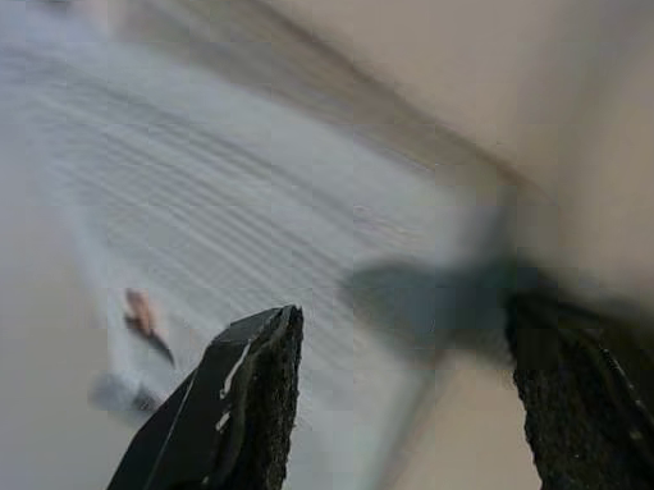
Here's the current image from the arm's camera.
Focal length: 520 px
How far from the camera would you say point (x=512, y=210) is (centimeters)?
approx. 8.7 cm

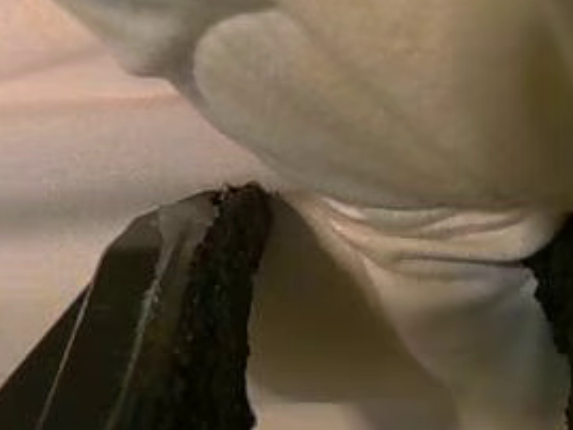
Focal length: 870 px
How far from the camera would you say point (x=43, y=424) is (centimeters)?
approx. 6.7 cm

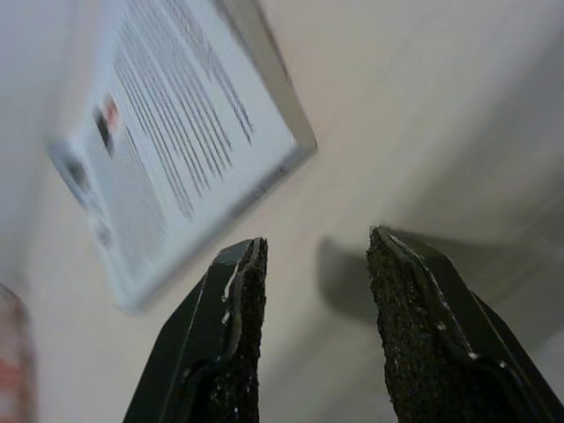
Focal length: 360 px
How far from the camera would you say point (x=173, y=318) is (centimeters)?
approx. 6.9 cm

